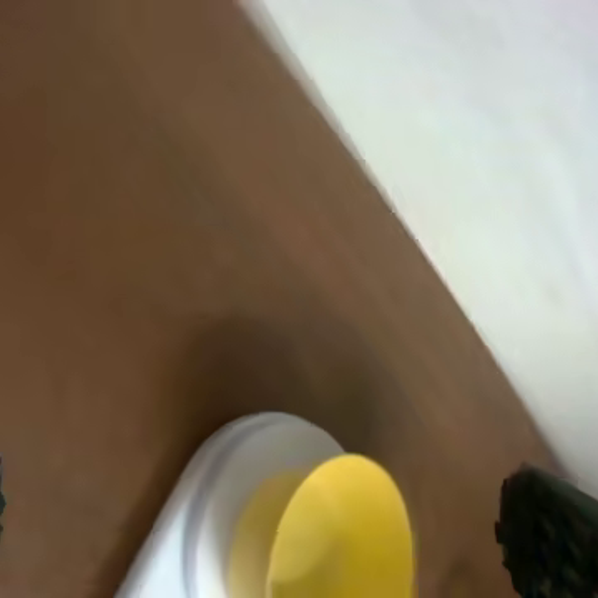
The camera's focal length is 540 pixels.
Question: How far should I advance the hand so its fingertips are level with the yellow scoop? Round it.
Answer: approximately 16 cm

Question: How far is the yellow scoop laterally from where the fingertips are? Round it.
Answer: 4 cm right

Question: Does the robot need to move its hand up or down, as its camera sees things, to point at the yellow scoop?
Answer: down

